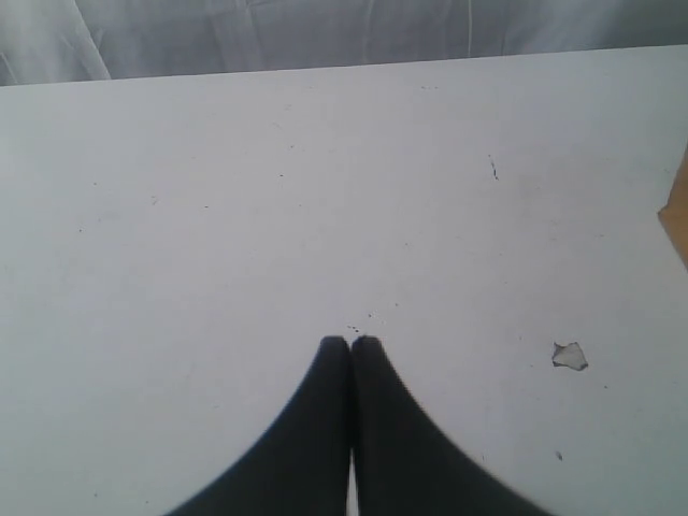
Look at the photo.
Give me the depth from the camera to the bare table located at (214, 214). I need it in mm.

~494 millimeters

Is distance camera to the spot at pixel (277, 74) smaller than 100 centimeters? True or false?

True

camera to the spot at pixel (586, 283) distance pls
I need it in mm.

~384 millimeters

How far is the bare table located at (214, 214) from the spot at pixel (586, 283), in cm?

~32.0 centimeters

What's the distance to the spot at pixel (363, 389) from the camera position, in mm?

~91 millimeters

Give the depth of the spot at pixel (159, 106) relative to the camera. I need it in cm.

~68.7 centimeters

